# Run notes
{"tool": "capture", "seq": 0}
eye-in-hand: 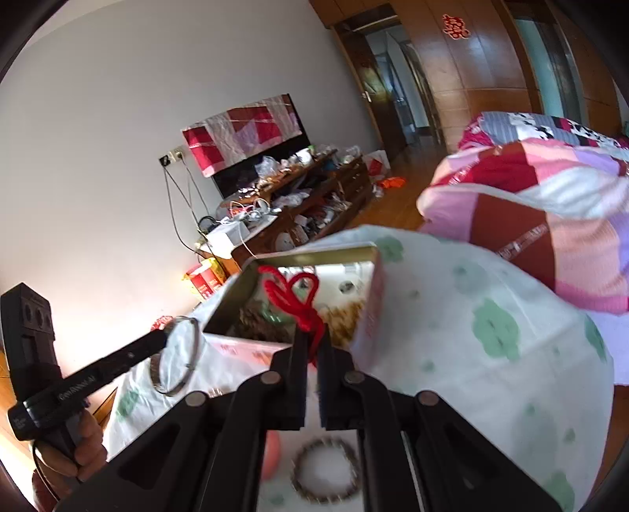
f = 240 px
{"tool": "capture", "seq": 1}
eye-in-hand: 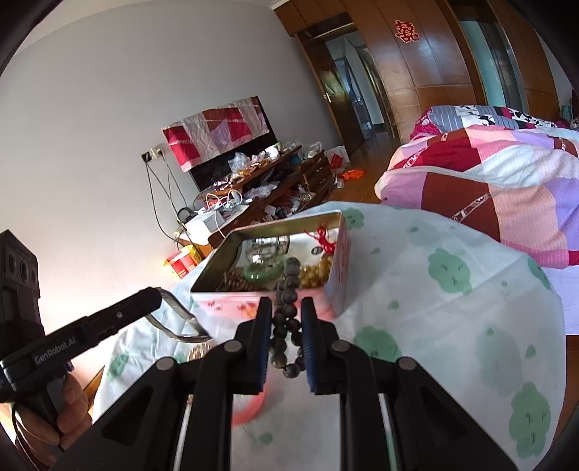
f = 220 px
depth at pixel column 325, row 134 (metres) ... 2.60
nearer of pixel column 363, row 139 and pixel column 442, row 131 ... pixel column 442, row 131
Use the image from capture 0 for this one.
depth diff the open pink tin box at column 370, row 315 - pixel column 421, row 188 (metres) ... -1.66
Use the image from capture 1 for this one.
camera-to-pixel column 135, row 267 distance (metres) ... 1.26
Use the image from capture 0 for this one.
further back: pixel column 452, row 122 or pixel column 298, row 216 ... pixel column 452, row 122
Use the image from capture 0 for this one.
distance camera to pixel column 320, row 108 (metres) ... 1.98
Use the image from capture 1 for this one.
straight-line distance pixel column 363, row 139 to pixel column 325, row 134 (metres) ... 1.16
